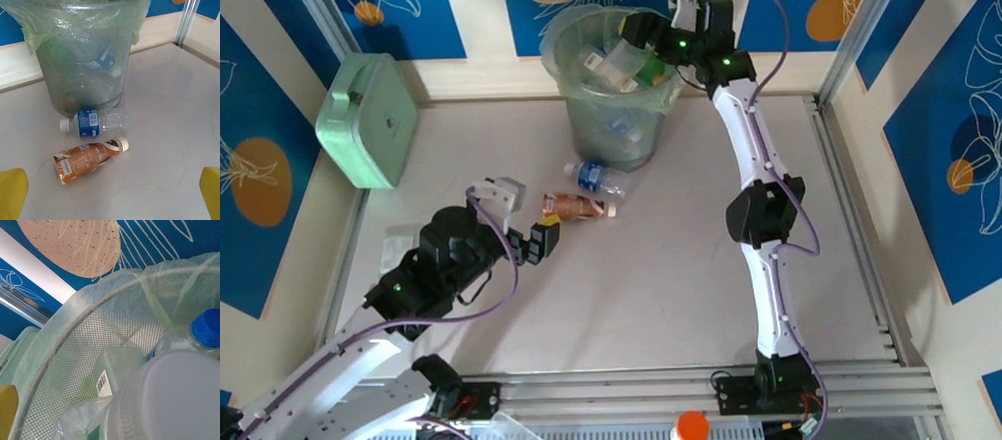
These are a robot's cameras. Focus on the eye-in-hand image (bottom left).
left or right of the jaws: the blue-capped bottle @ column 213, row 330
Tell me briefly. Going by the photo, right.
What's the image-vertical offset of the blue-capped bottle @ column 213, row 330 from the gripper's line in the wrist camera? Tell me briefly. 0.5 centimetres up in the tool frame.
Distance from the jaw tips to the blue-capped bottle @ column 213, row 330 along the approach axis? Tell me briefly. Around 6.5 centimetres to go.
